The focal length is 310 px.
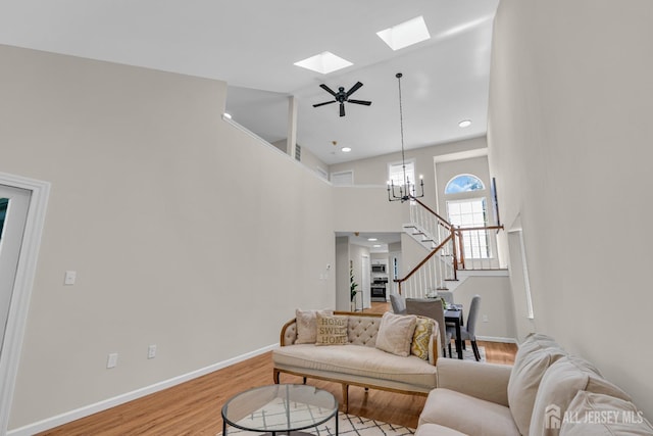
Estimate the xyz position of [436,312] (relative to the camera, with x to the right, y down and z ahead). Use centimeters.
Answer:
(141, 122, 395)

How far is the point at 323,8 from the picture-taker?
3676 millimetres

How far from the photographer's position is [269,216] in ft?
18.2

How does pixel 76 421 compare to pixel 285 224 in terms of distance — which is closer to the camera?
pixel 76 421

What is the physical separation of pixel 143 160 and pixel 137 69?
3.44 feet

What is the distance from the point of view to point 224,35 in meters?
3.68

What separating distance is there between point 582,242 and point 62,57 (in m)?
4.56

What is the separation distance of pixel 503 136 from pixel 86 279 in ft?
18.3

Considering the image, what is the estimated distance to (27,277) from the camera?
8.58 ft

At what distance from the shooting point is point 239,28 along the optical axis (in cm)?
363

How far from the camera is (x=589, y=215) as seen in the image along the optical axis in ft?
5.58

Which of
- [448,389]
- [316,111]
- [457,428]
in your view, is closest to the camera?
[457,428]

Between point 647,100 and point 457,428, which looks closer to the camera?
point 647,100

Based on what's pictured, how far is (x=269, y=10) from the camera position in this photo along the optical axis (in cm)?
349

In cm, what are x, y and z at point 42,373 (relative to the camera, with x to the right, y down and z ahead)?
(-244, 133, 264)

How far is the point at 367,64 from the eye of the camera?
542 cm

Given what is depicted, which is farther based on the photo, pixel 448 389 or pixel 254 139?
pixel 254 139

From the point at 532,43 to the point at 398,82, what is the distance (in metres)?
3.67

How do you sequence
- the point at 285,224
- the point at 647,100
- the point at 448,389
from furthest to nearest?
1. the point at 285,224
2. the point at 448,389
3. the point at 647,100

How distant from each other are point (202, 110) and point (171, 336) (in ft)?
9.98

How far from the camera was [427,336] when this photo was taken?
3.05 metres

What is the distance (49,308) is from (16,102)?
1822 millimetres

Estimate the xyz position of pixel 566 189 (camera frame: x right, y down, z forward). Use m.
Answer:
(1.56, -0.19, 2.00)
